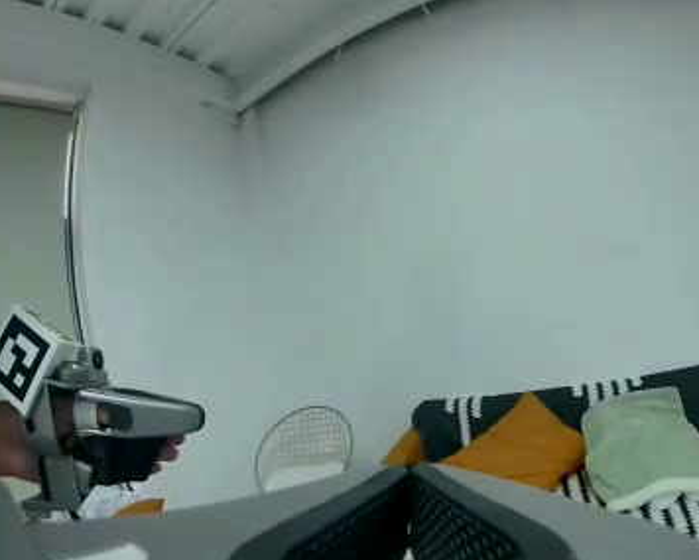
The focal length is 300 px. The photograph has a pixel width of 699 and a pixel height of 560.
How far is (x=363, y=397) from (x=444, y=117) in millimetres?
1673

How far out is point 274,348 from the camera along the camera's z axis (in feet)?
6.823

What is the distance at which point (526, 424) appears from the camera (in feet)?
3.292

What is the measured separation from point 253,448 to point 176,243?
130.0 cm

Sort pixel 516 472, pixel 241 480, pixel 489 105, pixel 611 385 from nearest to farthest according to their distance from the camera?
1. pixel 516 472
2. pixel 611 385
3. pixel 489 105
4. pixel 241 480

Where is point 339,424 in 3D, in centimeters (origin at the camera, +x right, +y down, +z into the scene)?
(-8.6, 89.4, 172.5)

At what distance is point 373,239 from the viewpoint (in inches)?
66.46

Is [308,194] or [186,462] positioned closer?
[186,462]

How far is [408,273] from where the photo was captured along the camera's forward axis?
5.151 ft

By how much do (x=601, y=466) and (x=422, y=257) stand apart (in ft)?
4.068

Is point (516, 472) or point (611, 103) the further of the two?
point (611, 103)

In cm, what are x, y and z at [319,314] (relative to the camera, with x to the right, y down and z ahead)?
(-19.3, 21.9, 192.0)

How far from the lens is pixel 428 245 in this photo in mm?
1504

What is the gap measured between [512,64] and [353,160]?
1010 millimetres

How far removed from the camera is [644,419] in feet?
2.305

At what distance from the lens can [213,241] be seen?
1921mm

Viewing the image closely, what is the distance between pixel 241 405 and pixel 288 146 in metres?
1.716

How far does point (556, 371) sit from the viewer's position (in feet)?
3.739

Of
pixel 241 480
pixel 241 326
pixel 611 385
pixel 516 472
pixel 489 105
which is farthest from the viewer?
pixel 241 326

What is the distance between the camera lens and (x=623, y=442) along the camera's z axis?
0.663 meters

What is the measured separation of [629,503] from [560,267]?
100.6cm

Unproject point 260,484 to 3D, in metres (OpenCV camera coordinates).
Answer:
(-0.574, 1.174, 1.522)

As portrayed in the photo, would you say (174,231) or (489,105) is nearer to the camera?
(489,105)
